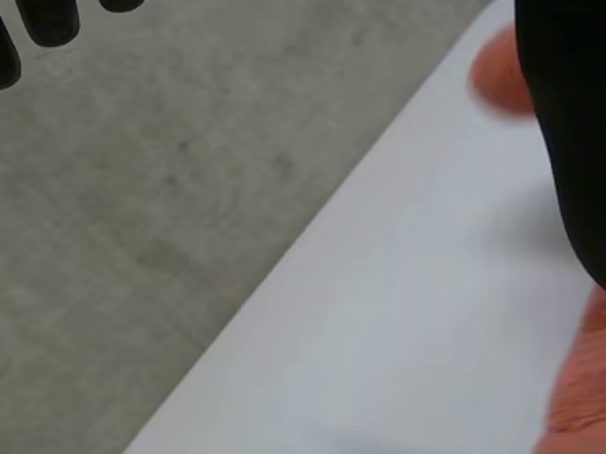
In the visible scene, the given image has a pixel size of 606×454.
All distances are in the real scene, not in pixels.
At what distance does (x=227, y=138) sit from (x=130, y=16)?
16.5 centimetres

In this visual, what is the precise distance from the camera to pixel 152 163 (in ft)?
2.163

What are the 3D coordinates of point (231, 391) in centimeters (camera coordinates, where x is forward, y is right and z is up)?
(54.5, -6.2, -14.3)

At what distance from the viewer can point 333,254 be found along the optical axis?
62.2 cm

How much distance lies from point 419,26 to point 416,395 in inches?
24.63

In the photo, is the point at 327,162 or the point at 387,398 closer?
the point at 387,398

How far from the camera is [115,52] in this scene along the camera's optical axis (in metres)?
0.649

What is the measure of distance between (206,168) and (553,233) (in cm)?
39.3

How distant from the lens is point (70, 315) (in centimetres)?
60.0

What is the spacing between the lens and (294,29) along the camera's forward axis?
76.8 cm

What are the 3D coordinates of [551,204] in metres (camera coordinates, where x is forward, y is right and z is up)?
(0.426, 0.160, 0.015)

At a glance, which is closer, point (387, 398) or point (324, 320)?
point (387, 398)

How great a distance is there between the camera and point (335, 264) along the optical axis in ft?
1.971

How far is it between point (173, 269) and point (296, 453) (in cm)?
30.2

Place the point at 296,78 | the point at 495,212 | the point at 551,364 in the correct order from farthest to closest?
the point at 296,78 → the point at 495,212 → the point at 551,364

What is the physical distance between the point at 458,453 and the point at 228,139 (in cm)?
47.0

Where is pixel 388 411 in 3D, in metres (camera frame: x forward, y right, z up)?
(0.378, 0.050, -0.109)

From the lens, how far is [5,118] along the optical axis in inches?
23.08

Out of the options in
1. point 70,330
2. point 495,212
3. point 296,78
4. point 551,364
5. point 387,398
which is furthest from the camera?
point 296,78

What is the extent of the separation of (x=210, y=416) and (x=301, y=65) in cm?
43.1

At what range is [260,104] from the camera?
28.86 inches

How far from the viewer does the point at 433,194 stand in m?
0.564
